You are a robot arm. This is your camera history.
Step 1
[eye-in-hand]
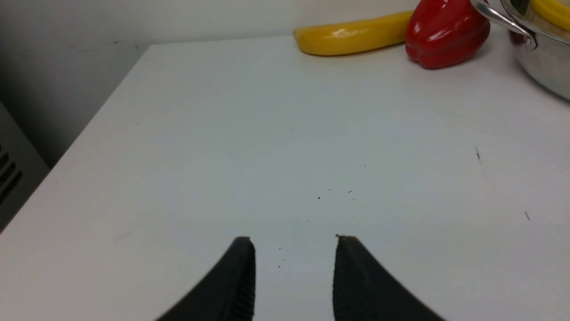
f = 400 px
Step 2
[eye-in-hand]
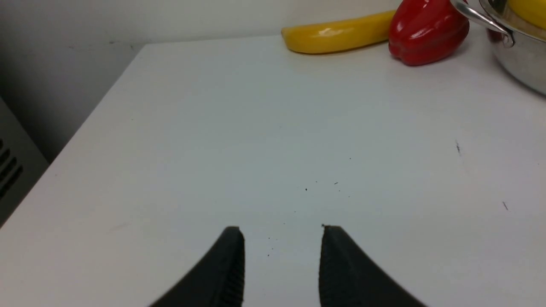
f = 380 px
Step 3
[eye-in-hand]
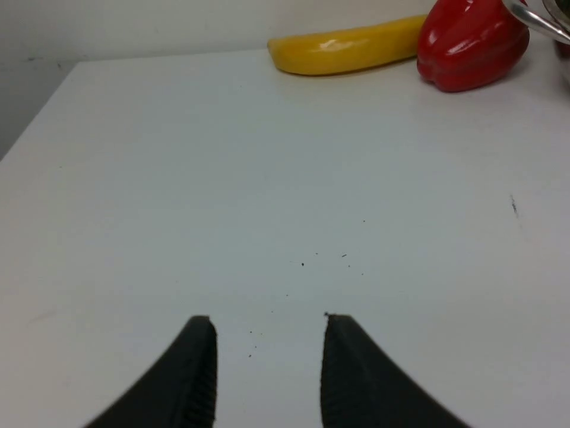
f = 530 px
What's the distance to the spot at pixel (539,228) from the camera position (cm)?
32.6
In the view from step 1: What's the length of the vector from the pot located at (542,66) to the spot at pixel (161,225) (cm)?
35.5
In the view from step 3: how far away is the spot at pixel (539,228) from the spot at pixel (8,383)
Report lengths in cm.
30.8
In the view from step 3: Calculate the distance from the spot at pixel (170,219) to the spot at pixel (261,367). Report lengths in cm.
13.5
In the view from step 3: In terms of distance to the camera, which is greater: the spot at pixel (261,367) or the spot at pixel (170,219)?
spot at pixel (170,219)
